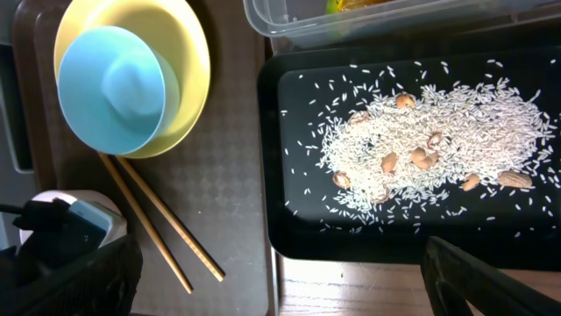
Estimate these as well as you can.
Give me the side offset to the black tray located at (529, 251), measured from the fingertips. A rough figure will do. About 22 cm to the right.
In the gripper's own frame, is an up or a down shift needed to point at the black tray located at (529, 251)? Move down.
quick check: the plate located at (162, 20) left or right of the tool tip Left, judging by the image.
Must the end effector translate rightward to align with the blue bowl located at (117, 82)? no
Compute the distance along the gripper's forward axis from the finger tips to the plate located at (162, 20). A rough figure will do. Still 25 cm.
